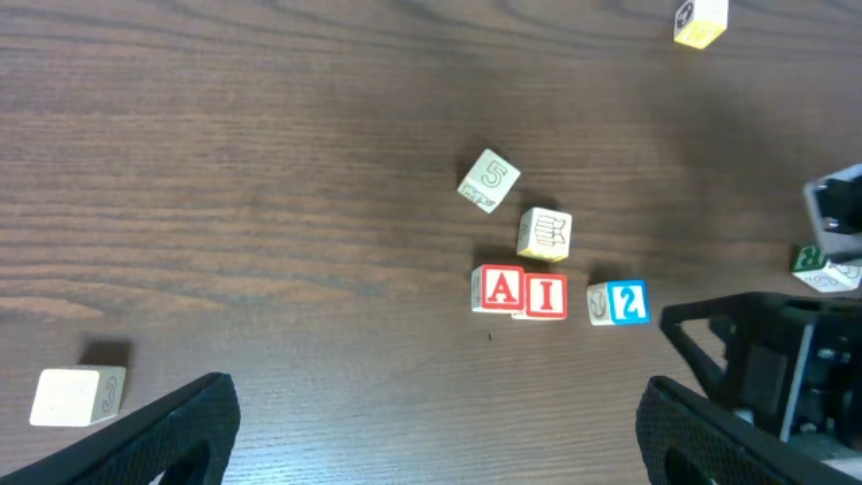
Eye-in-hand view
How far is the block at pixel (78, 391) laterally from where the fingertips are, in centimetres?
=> Left: 20.0 cm
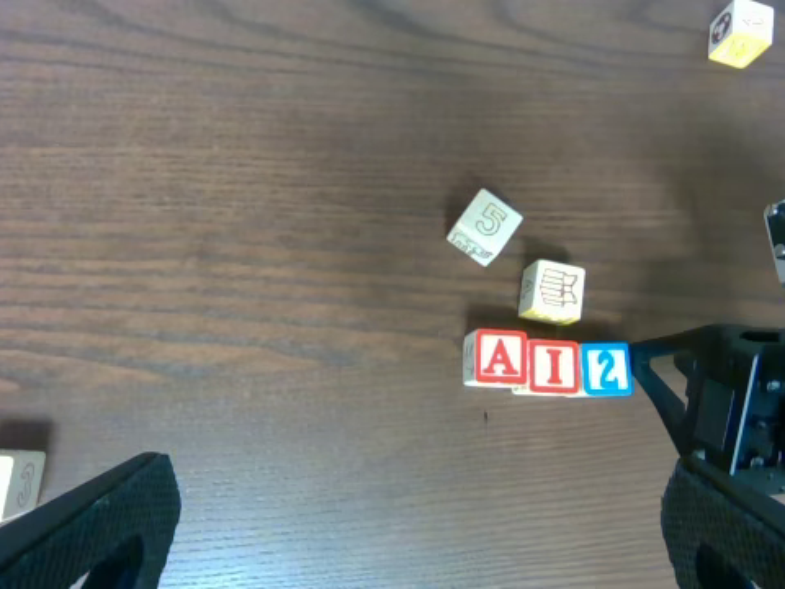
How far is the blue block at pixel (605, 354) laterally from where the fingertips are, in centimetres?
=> Right: 10.8 cm
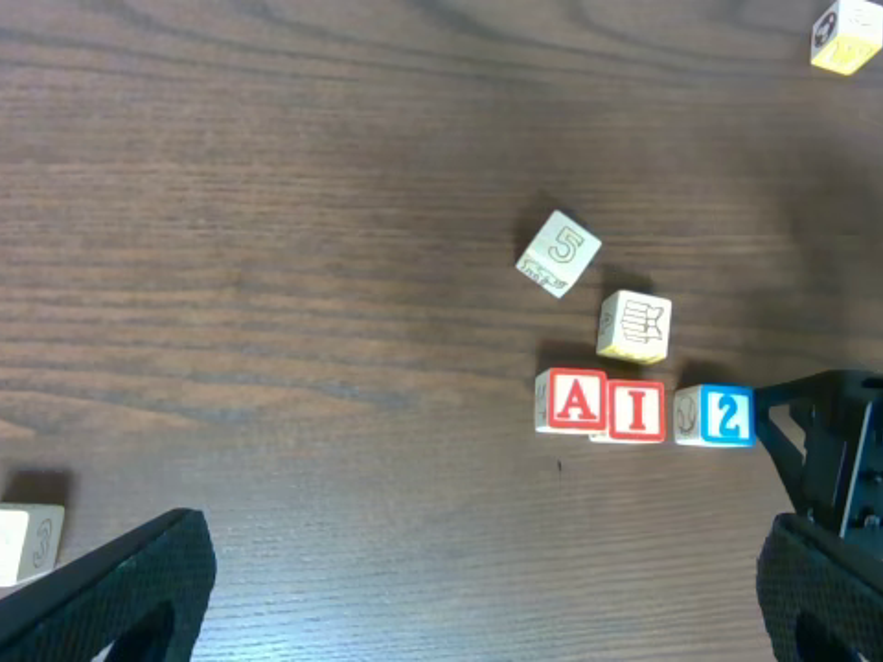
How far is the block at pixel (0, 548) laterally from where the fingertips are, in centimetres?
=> Left: 19.8 cm
